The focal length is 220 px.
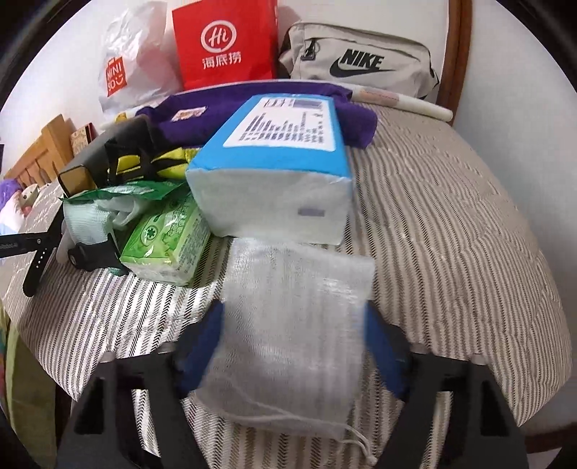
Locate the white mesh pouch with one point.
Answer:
(296, 325)

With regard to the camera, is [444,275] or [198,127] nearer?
[444,275]

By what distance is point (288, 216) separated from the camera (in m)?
0.126

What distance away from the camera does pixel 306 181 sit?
105mm

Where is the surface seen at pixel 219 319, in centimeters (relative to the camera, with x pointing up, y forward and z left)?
(-3.6, 9.9, 3.6)

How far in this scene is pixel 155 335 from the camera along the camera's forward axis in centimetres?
10.8

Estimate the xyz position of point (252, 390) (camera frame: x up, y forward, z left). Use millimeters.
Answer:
(-73, 94, 20)

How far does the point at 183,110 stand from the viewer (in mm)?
341

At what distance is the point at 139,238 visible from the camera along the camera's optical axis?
0.387 feet

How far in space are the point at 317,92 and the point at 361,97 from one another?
98mm

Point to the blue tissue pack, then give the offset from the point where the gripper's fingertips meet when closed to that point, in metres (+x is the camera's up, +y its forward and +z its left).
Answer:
(278, 173), offset (0.071, -0.026, 0.008)

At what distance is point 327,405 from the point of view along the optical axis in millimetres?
89

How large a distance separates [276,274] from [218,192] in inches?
2.34

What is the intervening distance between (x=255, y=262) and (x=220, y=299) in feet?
0.107

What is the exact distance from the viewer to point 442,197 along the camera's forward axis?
18.6cm

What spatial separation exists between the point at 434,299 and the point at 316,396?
0.312 ft

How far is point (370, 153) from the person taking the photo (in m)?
0.228

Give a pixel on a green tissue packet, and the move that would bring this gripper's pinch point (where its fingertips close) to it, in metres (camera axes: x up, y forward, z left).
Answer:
[166,249], offset (0.034, -0.017, 0.073)

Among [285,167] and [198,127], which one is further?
[198,127]

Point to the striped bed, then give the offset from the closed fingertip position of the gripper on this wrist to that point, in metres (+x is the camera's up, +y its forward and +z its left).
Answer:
(451, 217), offset (0.063, 0.040, -0.148)

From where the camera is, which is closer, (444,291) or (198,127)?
(444,291)
